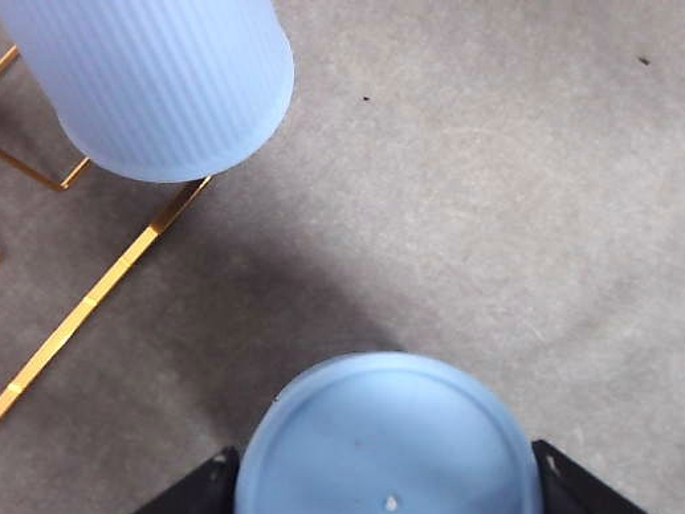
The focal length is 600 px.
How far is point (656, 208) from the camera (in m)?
0.263
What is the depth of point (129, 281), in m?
0.240
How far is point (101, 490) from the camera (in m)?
0.225
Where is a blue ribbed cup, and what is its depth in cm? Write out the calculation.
Pixel: (166, 89)
Edges: (44, 90), (290, 90)
Size in the image = 290 − 44 = 246 px
Real size ≈ 7.5 cm
Depth = focal length × real size / size in the image = 600 × 7.5 / 246 = 18.3 cm
